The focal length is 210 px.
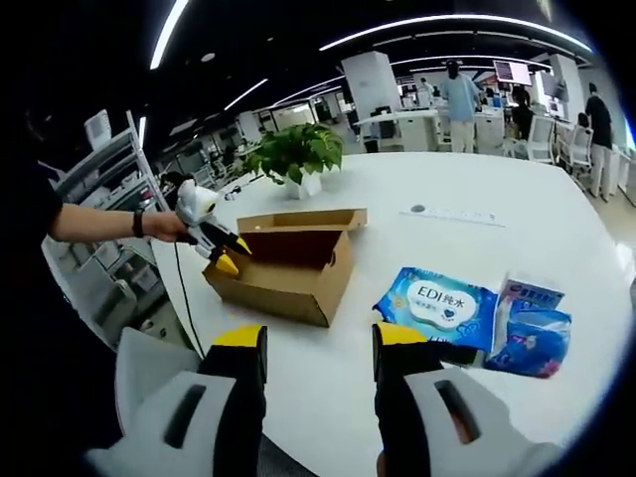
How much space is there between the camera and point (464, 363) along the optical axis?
0.190m

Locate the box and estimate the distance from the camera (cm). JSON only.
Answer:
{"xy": [282, 273], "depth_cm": 47.2}

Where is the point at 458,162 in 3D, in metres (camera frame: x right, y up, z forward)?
(0.606, 0.315, 0.726)

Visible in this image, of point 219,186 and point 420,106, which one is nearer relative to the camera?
point 420,106

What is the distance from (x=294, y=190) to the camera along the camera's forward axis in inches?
31.72

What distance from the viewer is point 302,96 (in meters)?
5.233

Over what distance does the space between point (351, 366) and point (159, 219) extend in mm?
433

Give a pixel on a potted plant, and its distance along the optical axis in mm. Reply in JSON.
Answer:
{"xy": [294, 149], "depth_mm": 683}

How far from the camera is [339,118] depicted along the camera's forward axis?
17.443 feet

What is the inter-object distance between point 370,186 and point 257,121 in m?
6.155

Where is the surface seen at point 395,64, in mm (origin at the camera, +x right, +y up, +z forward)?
(2040, 4589, 3955)

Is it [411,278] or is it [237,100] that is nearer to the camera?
[411,278]

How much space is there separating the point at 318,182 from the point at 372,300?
0.597 m

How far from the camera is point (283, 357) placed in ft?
0.967

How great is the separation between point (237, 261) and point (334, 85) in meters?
6.083

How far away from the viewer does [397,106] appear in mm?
4058

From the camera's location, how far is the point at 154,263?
838 mm

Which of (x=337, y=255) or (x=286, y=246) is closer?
(x=337, y=255)

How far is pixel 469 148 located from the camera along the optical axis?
1879 mm
